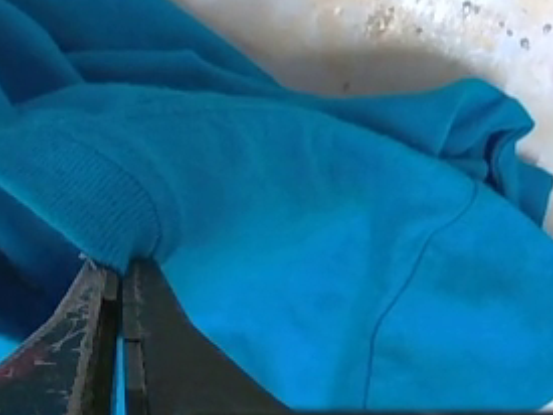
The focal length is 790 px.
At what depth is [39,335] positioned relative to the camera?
0.099 m

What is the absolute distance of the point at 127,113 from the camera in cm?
16.5

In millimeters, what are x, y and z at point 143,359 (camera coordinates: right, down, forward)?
(-16, 18, 93)

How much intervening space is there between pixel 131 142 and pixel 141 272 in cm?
3.9

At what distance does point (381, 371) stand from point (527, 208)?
67 mm

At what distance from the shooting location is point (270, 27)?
245 mm

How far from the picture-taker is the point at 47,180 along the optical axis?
0.480 feet

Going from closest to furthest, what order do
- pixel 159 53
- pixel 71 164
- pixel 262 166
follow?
1. pixel 71 164
2. pixel 262 166
3. pixel 159 53

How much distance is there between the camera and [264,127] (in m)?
0.189

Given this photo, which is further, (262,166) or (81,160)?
(262,166)

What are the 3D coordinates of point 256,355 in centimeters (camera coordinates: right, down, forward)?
(-0.6, 4.1, 22.7)

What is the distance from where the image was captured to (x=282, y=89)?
0.240 meters

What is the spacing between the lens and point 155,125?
0.165 metres

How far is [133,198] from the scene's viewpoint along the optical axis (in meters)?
0.149

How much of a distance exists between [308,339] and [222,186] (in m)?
0.070

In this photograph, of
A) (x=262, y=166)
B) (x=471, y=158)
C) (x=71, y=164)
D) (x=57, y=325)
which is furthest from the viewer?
(x=471, y=158)

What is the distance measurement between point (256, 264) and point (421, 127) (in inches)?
2.33

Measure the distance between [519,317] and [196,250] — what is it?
0.113m

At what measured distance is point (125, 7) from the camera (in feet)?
0.728

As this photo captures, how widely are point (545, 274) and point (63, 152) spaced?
153 mm

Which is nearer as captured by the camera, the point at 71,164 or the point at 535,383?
the point at 71,164

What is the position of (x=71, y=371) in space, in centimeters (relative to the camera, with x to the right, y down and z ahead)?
(-2.3, 1.9, 8.8)
